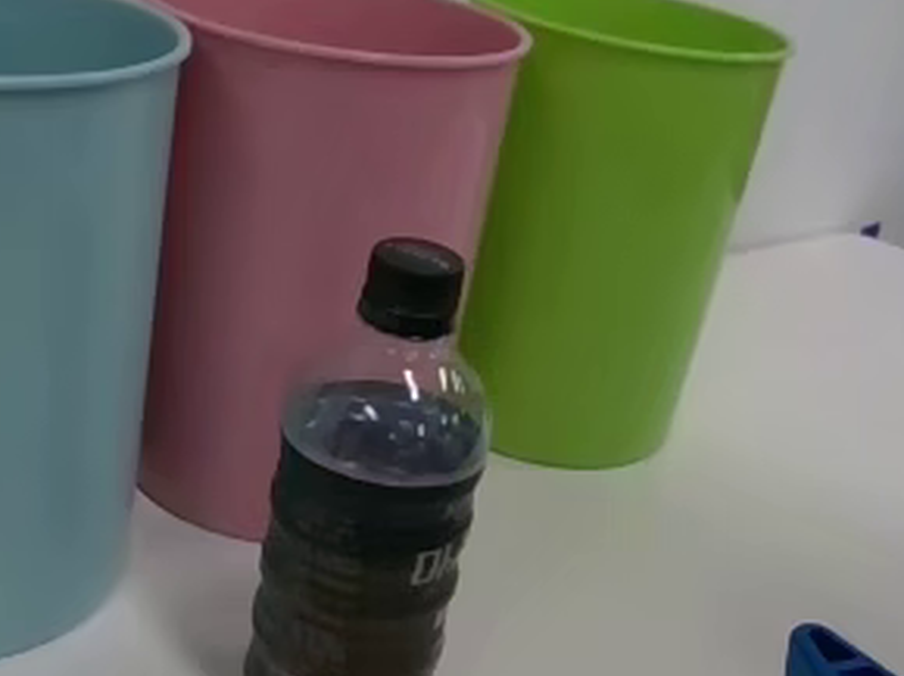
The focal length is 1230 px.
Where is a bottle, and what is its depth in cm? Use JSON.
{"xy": [372, 496], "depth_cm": 37.9}
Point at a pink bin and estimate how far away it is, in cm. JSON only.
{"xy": [294, 129], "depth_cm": 45.8}
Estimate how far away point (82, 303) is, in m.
0.408
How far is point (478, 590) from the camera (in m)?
0.537
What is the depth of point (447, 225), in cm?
50.1
